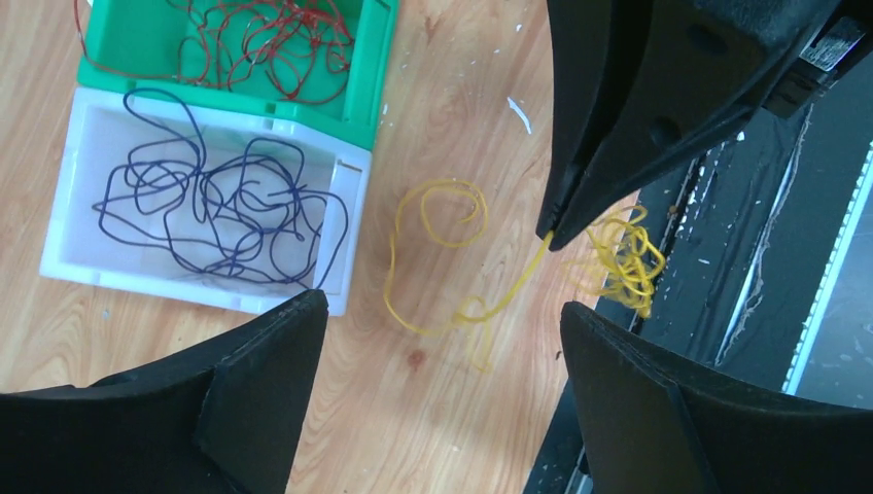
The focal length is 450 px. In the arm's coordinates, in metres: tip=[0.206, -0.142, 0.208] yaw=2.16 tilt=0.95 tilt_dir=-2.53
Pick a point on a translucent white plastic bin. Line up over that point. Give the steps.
Translucent white plastic bin: at (85, 257)
Where the gripper would land: (453, 294)
Gap right in the image ≈ -0.232 m
Gap up in the image ≈ 0.020 m
Image right, in the arm's axes = (cos(yaw), sin(yaw)) = (cos(2.16), sin(2.16)) = (-0.556, 0.831)
Image up, in the arm's axes = (-sin(yaw), cos(yaw)) = (-0.831, -0.556)
Move = gap right × image right + gap up × image up = -0.232 × (-0.556, 0.831) + 0.020 × (-0.831, -0.556) = (0.112, -0.204) m
Goal = tip + move = (0.206, -0.142) + (0.112, -0.204) = (0.318, -0.346) m
Length of the move = √(0.112² + (-0.204)²) = 0.233 m
Lined up already (within 0.02 m)? 0.233 ≥ 0.02, so no
